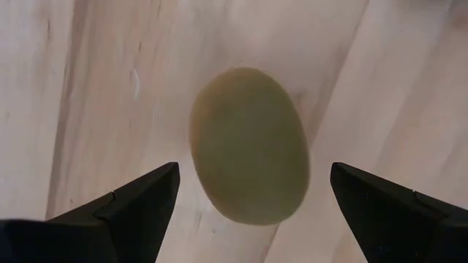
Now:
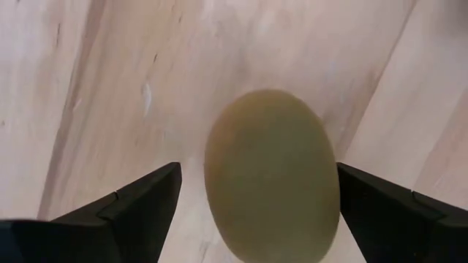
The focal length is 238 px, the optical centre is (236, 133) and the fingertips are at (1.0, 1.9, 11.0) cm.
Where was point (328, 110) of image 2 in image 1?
[301, 85]
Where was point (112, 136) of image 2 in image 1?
[107, 122]
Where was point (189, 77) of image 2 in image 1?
[173, 62]
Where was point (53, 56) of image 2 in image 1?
[46, 51]
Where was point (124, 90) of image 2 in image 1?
[114, 77]
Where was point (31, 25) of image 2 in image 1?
[23, 23]
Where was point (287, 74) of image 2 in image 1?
[261, 53]
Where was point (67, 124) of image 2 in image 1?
[65, 113]
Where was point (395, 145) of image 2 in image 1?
[364, 113]
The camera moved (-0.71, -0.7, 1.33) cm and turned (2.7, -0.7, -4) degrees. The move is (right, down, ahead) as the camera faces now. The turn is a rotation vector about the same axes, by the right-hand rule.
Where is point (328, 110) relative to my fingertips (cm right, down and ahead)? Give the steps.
Match in image 1: (301, 85)
Lens distortion: small
Without the rotation = (301, 85) rotated by (-2.7, 0.7, 4) degrees = (306, 101)
Disparity in x = 306 - 328 = -22 px
Pixels from centre = 306 - 236 = 70 px
Depth = (focal length * move right - pixels from centre * move ahead) / disparity = (238 * (-0.71) - 70 * 1.33) / (-22) = (-168.98 - 93.1) / (-22) = -262.08 / (-22) = 11.9 cm
Right of the camera = (x - centre x) * depth / focal length = (328 - 236) * 11.9 / 238 = 4.6 cm
Down from the camera = (y - centre y) * depth / focal length = (110 - 133) * 11.9 / 238 = -1.1 cm
Offset = (right, down, depth) - fingertips = (4.6, -1.1, 11.9) - (1.0, 1.9, 11.0) = (3.6, -3.0, 0.9) cm
Is that point where the fingertips would close? no
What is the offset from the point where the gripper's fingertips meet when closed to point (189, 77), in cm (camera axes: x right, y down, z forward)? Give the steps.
Match in image 1: (173, 62)
Lens distortion: small
Without the rotation = (173, 62) rotated by (-2.7, 0.7, 4) degrees = (182, 70)
Disparity in x = 182 - 189 = -7 px, too small to triangulate
Depth: about 11.2 cm
Right of the camera = (x - centre x) * depth / focal length = (189 - 236) * 11.2 / 238 = -2.2 cm
Down from the camera = (y - centre y) * depth / focal length = (77 - 133) * 11.2 / 238 = -2.6 cm
Offset = (right, down, depth) - fingertips = (-2.2, -2.6, 11.2) - (1.0, 1.9, 11.0) = (-3.2, -4.5, 0.2) cm
Is that point where the fingertips would close? no
